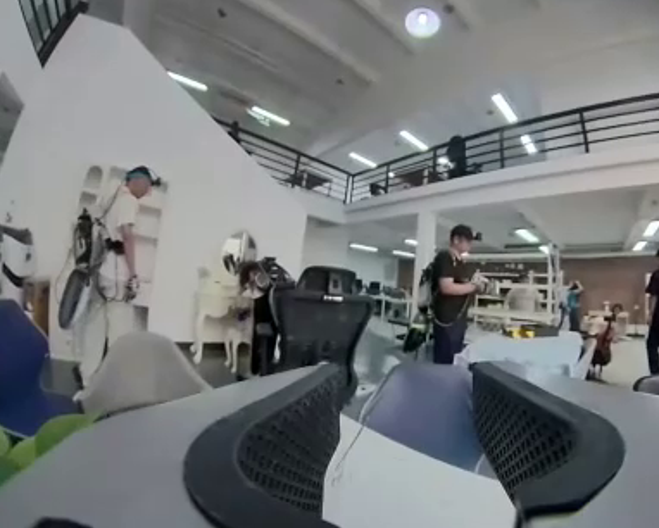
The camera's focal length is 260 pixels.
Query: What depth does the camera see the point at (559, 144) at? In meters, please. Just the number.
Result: 2.412
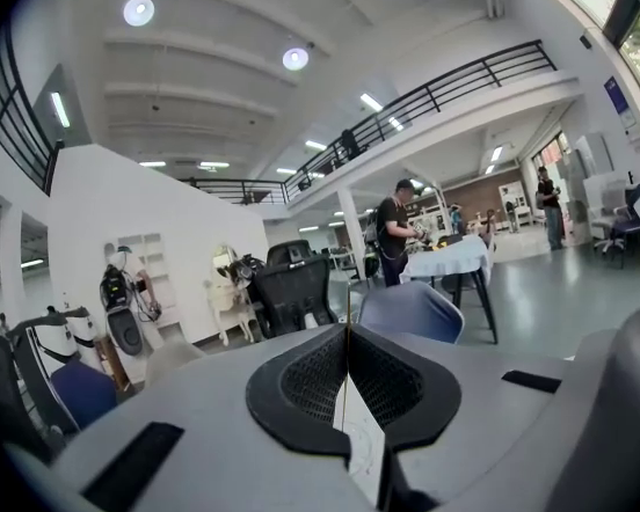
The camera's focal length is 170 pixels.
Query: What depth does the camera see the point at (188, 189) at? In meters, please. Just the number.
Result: 2.554
